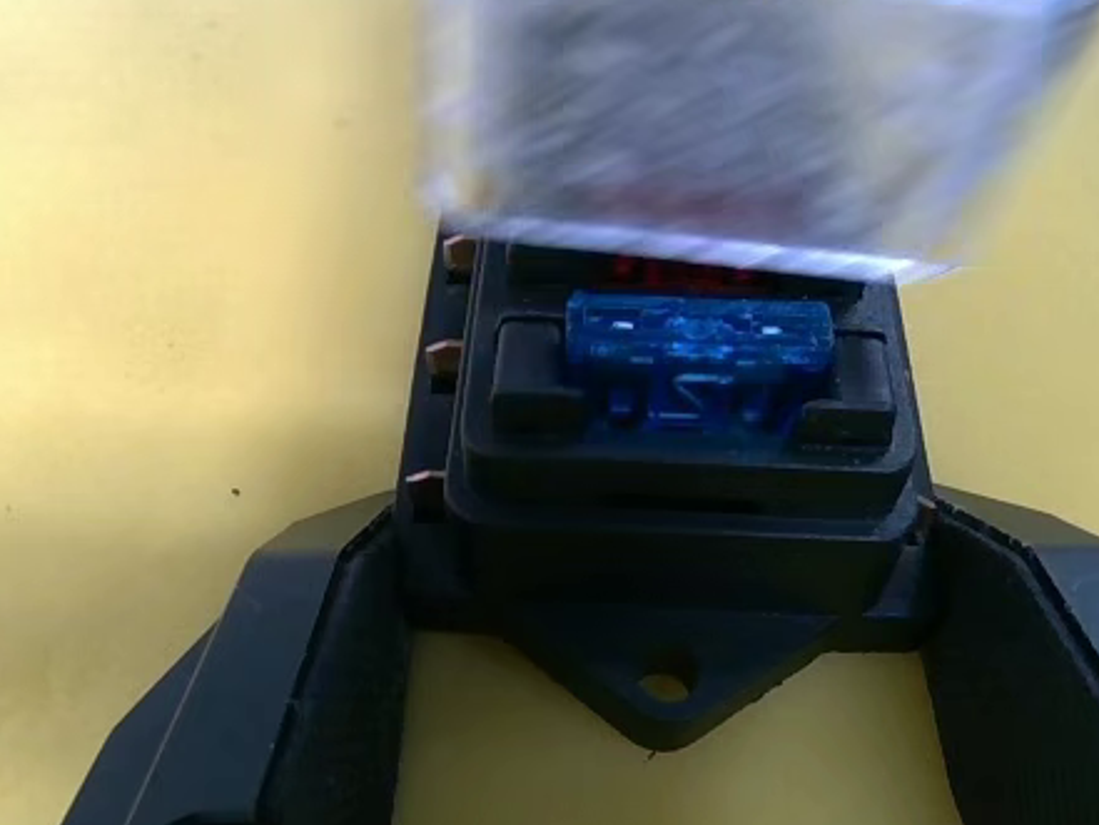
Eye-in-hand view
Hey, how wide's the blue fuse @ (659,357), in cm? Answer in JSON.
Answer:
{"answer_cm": 1.0}
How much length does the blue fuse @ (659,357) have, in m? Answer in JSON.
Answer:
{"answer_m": 0.020}
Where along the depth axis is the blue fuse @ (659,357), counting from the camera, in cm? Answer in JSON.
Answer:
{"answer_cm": 7.6}
